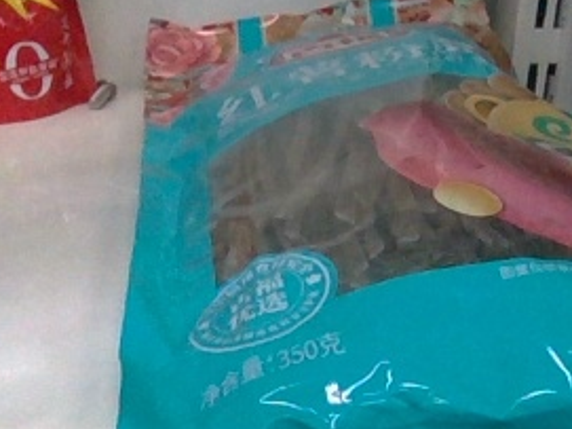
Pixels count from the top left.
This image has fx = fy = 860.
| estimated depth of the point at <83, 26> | 471 millimetres |
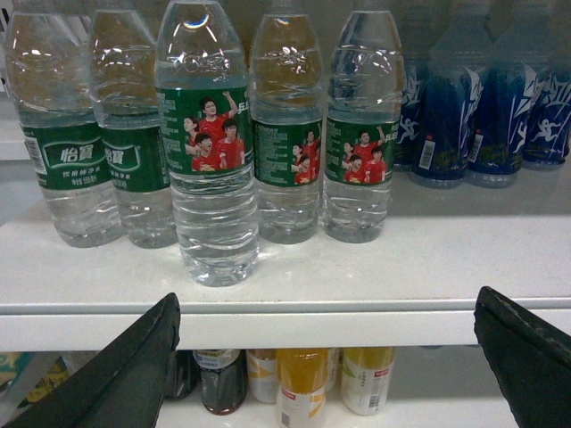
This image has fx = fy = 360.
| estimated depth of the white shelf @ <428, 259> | 324 millimetres |
